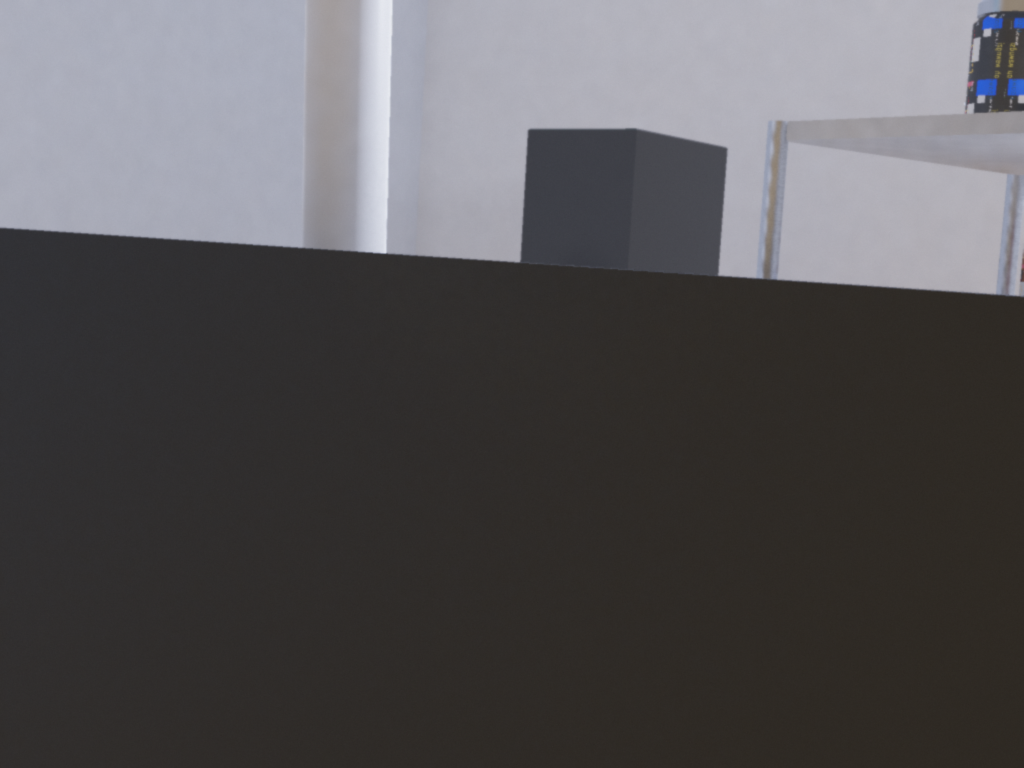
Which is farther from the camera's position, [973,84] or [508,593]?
[973,84]

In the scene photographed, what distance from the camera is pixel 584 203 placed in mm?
3175

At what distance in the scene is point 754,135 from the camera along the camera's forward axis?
15.486 ft

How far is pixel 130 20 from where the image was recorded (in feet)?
12.551

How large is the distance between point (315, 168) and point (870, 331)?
550 millimetres

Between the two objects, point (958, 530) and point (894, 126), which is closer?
point (958, 530)

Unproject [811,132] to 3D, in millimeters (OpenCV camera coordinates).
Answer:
(269, -226, 1188)

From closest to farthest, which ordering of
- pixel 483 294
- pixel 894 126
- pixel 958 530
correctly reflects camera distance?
pixel 958 530, pixel 483 294, pixel 894 126

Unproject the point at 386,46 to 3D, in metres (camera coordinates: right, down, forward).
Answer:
(-0.100, -0.269, 1.053)

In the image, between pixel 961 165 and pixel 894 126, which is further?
pixel 961 165

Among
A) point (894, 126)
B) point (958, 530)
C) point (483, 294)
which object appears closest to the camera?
point (958, 530)

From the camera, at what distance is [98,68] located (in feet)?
12.247

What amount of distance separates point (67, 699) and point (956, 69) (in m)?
4.052

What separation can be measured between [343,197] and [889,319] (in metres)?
0.536

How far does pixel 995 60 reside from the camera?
117.7cm

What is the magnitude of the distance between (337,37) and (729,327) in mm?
493

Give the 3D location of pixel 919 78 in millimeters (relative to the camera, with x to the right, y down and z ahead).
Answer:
(1372, -1029, 4454)

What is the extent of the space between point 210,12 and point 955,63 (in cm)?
243.3

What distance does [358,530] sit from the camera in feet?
2.734

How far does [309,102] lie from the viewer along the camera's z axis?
1050 millimetres

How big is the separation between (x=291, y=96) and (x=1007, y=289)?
3439 mm

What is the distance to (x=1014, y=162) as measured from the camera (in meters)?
1.312

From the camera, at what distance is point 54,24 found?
11.727 feet
